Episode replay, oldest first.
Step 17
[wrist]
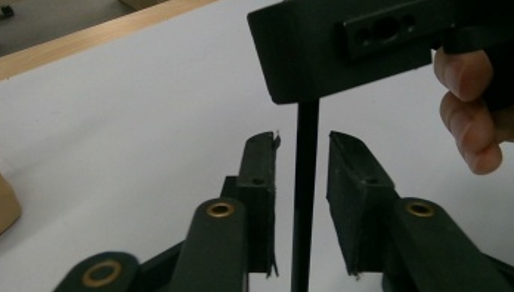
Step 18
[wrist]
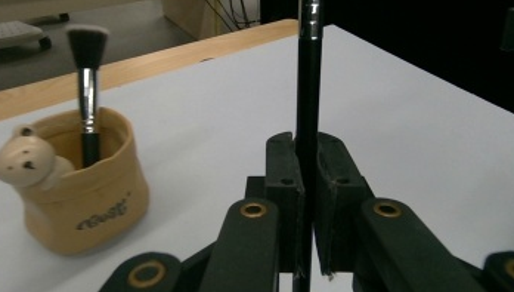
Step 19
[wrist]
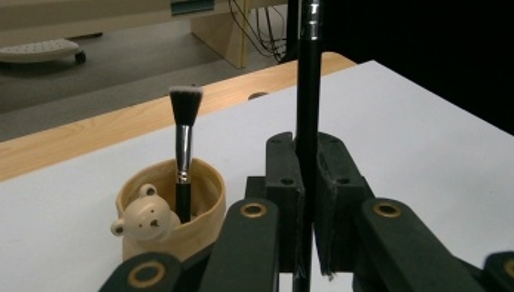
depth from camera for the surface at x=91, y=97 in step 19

58.9 inches

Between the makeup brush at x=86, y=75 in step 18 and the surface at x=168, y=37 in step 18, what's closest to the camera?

the makeup brush at x=86, y=75 in step 18

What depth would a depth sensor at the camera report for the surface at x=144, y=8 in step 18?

83.4 inches

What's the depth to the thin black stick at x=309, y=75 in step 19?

3.4 inches

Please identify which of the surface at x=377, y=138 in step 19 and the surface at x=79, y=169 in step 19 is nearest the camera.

the surface at x=79, y=169 in step 19

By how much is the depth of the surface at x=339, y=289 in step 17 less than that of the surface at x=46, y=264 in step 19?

2.8 inches

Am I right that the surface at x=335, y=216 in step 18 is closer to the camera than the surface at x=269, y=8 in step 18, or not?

yes

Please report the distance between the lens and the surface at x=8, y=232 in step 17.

9.0 inches

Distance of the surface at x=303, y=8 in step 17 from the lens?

2.2 inches

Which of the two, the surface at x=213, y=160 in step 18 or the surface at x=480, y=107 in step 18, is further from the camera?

the surface at x=480, y=107 in step 18

